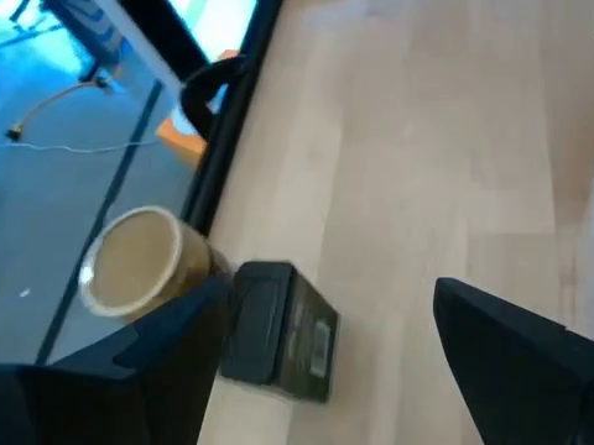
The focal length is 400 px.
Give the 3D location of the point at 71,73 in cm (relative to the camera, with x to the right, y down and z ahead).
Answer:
(-143.5, -94.7, 248.7)

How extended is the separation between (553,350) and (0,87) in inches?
142.05

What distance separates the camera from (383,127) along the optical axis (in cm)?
31.3

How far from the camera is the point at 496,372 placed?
79 mm

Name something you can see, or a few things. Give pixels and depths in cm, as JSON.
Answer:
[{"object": "dark rectangular packet", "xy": [280, 328], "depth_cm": 17.8}, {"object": "tan-topped jar", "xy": [137, 262], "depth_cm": 18.7}]

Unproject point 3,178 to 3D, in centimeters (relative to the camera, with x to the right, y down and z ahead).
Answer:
(-165.2, -24.7, 218.0)

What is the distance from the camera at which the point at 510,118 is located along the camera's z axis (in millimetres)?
279

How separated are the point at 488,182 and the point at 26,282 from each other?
1943 millimetres

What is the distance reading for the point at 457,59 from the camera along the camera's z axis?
12.58 inches

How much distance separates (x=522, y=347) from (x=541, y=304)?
17.5 cm

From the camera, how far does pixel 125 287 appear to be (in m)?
0.181

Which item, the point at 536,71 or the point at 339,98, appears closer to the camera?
the point at 536,71

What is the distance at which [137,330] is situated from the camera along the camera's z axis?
2.81 inches

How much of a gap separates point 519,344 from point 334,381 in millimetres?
180

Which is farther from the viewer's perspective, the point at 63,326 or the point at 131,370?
the point at 63,326

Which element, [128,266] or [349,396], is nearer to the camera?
[128,266]

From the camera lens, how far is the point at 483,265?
0.239 meters

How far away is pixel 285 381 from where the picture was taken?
0.583 feet
